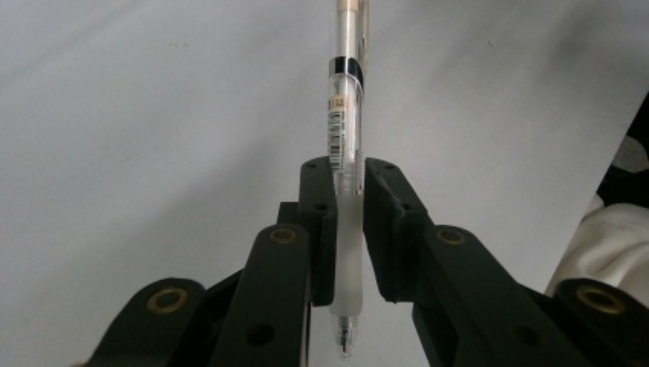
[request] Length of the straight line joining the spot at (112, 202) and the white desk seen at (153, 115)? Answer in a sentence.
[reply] It comes to 3.6 centimeters.
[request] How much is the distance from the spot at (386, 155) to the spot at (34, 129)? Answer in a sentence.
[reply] They're about 14.2 centimeters apart.
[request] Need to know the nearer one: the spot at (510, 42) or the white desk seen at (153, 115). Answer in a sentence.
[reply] That's the white desk seen at (153, 115).
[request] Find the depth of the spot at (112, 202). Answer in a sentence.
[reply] It's about 12.1 centimeters away.
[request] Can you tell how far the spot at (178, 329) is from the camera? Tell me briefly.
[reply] 5.2 centimeters from the camera.
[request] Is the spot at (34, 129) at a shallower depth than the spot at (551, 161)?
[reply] Yep
